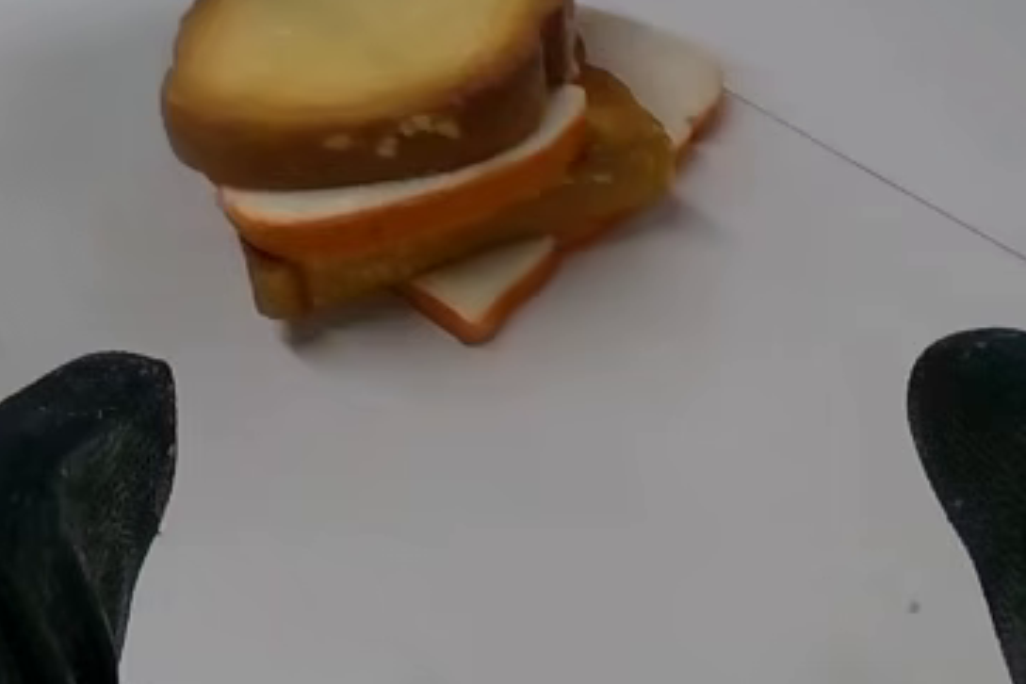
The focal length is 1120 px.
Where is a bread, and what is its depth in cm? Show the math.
Position in the image: (377, 40)
Endpoints: (173, 57), (566, 11)
Span in pixels = sqrt((566 - 173)^2 + (57 - 11)^2) = 396 px
Actual span ≈ 10.7 cm
Distance = focal length * actual span / span in pixels = 1120 * 10.7 / 396 = 30.3 cm
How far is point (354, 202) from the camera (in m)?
0.273
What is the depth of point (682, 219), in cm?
31.4
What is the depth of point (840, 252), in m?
0.297
